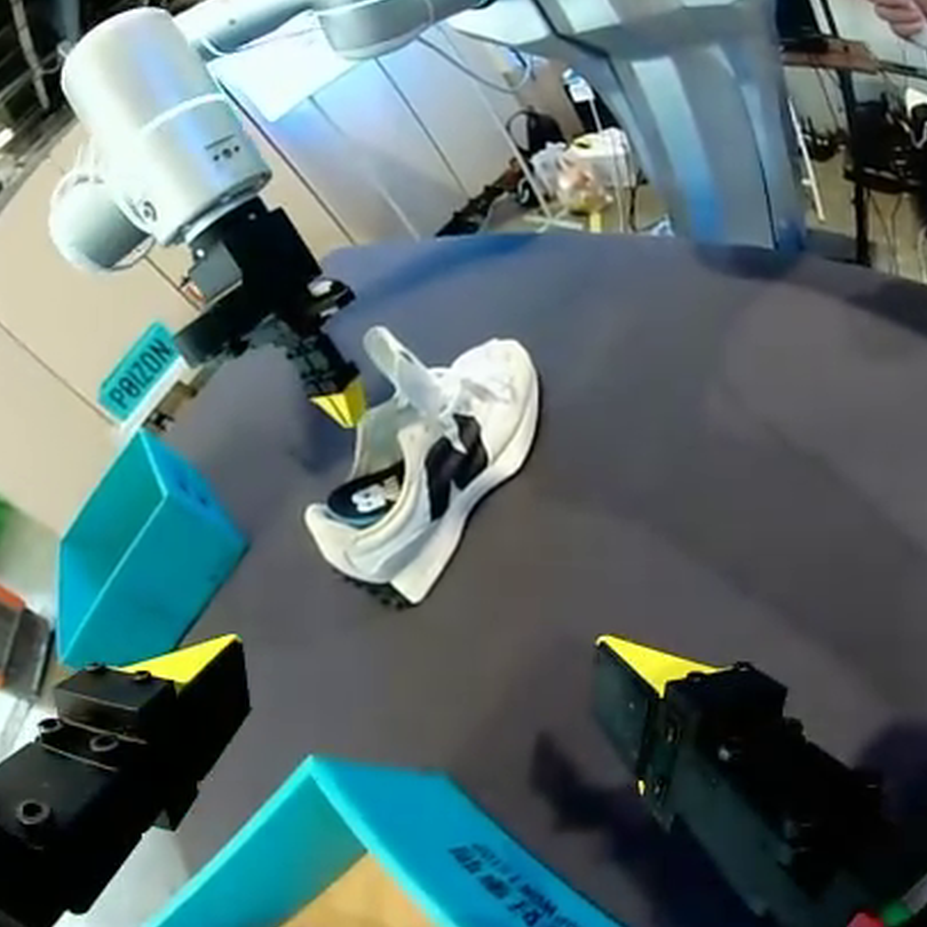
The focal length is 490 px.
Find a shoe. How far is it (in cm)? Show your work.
Location: (454, 433)
Endpoints: (382, 583), (460, 356)
Apparent size = sqrt((460 - 382)^2 + (583 - 356)^2) = 240 px
Physical size: about 21.7 cm
Depth = focal length * physical size / apparent size = 490 * 21.7 / 240 = 44.3 cm
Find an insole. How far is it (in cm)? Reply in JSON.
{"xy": [362, 502], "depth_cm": 40.9}
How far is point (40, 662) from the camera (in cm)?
270.5
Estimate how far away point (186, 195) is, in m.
0.248
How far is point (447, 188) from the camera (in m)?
2.548
